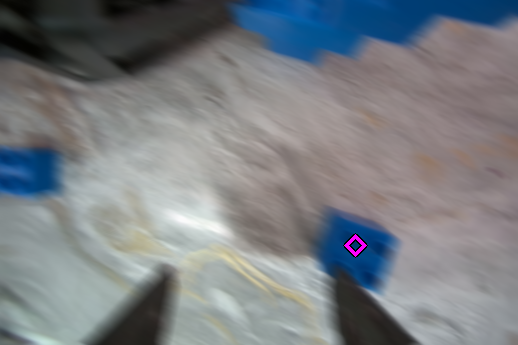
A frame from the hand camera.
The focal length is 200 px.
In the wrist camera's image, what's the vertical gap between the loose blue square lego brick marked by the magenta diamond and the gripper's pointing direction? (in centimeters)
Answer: A correction of 0.1 cm up.
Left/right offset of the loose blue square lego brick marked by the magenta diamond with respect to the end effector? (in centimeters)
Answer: Close to 5.7 cm to the right.
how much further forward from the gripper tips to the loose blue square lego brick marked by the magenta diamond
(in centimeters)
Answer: Close to 1.8 cm.
